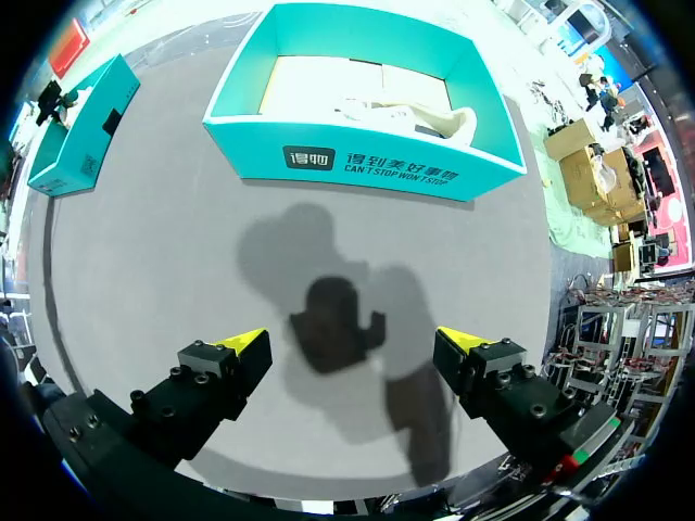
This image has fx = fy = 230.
How much farther from the camera is the point at (489, 292) than the point at (313, 375), in cm?
Answer: 5.7 cm
I'd like the distance from the camera to the point at (213, 88). Measure in cm.
Answer: 30.3 cm
Depth reading at the point at (382, 346), in cm?
Answer: 30.3 cm
Where along the depth axis is the point at (205, 245), counting from the camera, in cm?
Answer: 28.0 cm
Give the depth of the point at (275, 279) relative to the camera. Measure in cm.
Answer: 29.1 cm
The point at (213, 88) and the point at (280, 296): distance, in cm?
Answer: 41.5 cm
